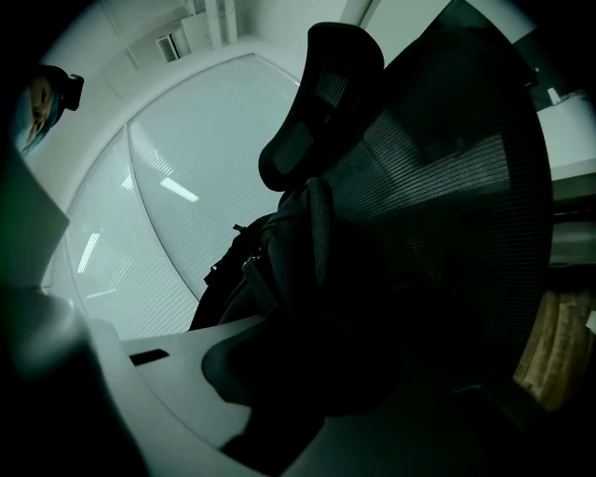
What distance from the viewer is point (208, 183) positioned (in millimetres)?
561

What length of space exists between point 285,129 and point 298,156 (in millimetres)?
84

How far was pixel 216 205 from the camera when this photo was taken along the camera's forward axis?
565mm

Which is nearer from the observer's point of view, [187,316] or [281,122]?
[187,316]

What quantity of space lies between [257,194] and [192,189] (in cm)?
32.2

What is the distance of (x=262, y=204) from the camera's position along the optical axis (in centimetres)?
59.7

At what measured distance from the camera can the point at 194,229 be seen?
54.5 centimetres

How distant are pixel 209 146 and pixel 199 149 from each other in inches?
2.05

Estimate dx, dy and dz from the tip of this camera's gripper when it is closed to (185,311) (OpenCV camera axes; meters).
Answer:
(-0.526, 0.288, 0.406)

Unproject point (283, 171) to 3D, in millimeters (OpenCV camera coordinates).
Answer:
(-38, -167, 327)

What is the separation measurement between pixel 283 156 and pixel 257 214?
0.331 meters

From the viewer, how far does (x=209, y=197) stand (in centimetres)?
56.1

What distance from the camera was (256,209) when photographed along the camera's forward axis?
59.3 cm

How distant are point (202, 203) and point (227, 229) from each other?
0.176m

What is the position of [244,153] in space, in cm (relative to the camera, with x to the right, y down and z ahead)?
(-26.2, -41.5, 59.0)

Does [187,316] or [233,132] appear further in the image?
[233,132]

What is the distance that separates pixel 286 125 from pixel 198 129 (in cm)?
66.4

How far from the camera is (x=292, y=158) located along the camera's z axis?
29.8cm

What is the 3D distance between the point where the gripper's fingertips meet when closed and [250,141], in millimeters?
768

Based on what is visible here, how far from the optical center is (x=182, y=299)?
1.684 ft

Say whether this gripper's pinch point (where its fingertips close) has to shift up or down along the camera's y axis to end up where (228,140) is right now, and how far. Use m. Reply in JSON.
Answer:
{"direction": "up", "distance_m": 0.554}

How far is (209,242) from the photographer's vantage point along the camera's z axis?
0.556m

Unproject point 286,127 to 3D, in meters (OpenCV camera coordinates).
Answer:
(-0.030, -0.269, 0.283)
